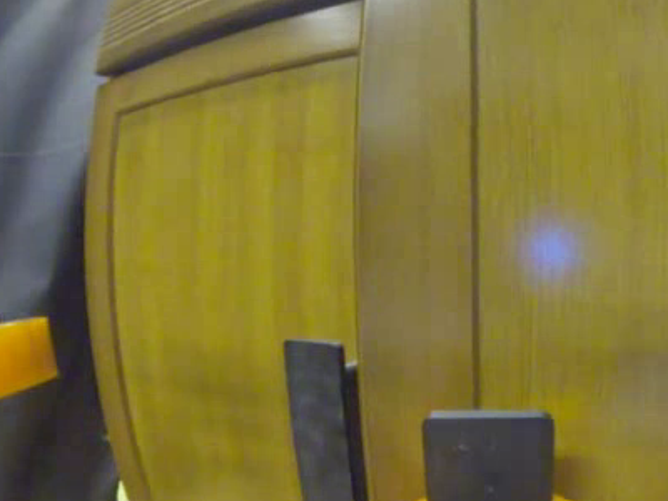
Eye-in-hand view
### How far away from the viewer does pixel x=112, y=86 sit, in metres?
About 0.363 m from the camera.

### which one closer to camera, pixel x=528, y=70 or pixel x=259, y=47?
Looks like pixel x=528, y=70.

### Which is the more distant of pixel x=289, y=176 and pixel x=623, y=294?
It's pixel x=289, y=176.

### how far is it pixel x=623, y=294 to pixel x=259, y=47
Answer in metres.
Around 0.249 m.

